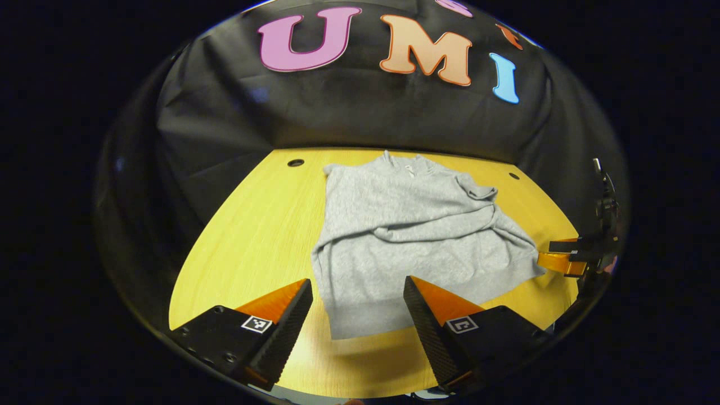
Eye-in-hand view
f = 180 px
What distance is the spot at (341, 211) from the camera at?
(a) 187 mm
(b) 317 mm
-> b
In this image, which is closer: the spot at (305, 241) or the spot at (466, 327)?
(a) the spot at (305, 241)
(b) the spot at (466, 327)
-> b
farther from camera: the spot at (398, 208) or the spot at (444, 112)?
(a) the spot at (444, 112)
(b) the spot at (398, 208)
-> a
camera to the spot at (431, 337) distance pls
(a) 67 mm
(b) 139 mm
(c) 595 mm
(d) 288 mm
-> a
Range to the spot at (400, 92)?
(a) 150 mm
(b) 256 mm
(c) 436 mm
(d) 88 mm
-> c
